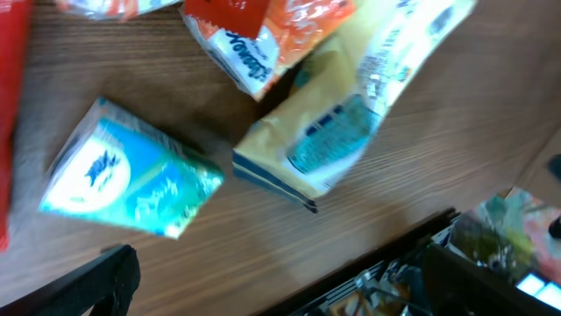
Relative to the teal tissue pack seen at <131, 181>, is steering to the left a move away from or toward it?
=> toward
If I stand where the camera is, which way do I move my hand to go from the red packet seen at <237, 16> to the teal tissue pack seen at <131, 181>, left or right?
=> left
If fog creeps into the image from the bottom edge, which of the red packet seen at <237, 16> or the teal tissue pack seen at <131, 181> is swallowed first?
=> the teal tissue pack
